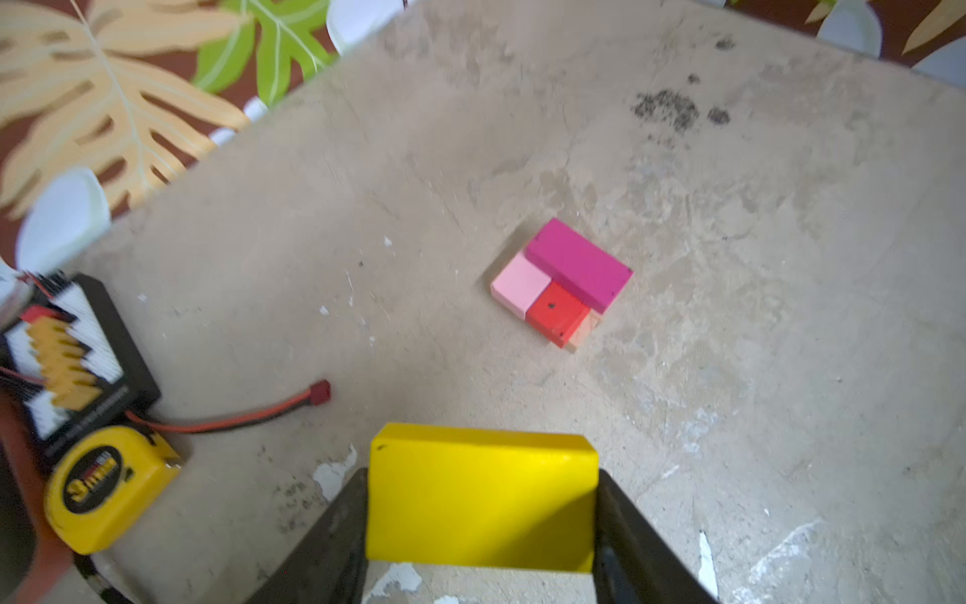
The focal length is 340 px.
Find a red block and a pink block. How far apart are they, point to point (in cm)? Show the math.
Red block: pixel (556, 311), depth ≈ 21.2 cm
Pink block: pixel (519, 285), depth ≈ 22.1 cm
Difference in the image plane ≈ 2.7 cm
Depth difference = 22.1 - 21.2 = 0.9 cm
Total distance = sqrt(difference in the image plane^2 + depth difference^2) = sqrt(2.7^2 + 0.9^2) = 2.8 cm
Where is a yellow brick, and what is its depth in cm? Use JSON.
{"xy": [481, 507], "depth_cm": 8.3}
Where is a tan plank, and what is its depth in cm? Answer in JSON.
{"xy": [585, 332], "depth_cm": 21.9}
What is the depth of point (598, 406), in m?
0.216
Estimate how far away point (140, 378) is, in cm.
24.2
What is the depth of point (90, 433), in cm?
22.4
